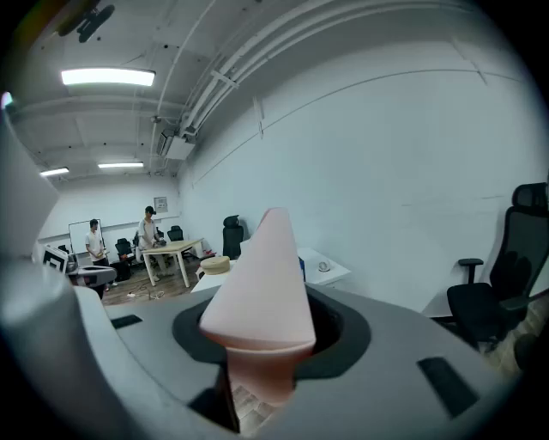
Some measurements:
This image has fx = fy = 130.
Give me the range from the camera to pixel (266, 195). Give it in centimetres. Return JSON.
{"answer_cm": 152.4}
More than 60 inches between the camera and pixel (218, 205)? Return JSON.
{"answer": true}
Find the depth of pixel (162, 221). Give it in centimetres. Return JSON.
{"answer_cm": 386.8}
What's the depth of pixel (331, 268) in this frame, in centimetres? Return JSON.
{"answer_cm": 71.7}
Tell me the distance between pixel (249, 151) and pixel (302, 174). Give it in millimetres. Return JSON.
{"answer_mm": 874}
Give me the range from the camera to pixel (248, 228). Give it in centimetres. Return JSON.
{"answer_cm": 182.7}
